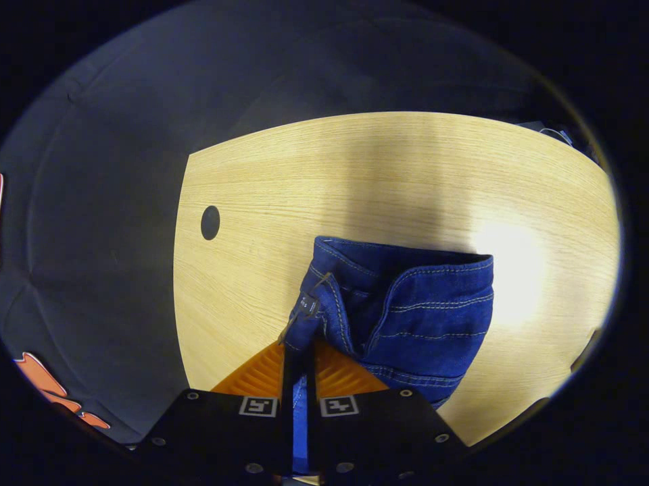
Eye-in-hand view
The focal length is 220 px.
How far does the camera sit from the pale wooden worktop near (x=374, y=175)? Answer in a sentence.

In camera coordinates, the pale wooden worktop near (x=374, y=175) has a depth of 0.169 metres.

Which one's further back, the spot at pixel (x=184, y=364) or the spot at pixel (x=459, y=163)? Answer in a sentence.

Of the spot at pixel (x=184, y=364) and the spot at pixel (x=459, y=163), the more distant from the viewpoint is the spot at pixel (x=184, y=364).

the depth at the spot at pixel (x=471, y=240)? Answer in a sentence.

From the lens, the spot at pixel (x=471, y=240) is about 0.133 metres away.

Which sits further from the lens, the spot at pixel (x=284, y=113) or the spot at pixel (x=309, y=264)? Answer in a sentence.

Of the spot at pixel (x=309, y=264) and the spot at pixel (x=284, y=113), the one farther from the camera is the spot at pixel (x=284, y=113).

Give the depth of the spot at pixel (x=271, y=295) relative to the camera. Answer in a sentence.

The depth at the spot at pixel (x=271, y=295) is 0.217 metres.

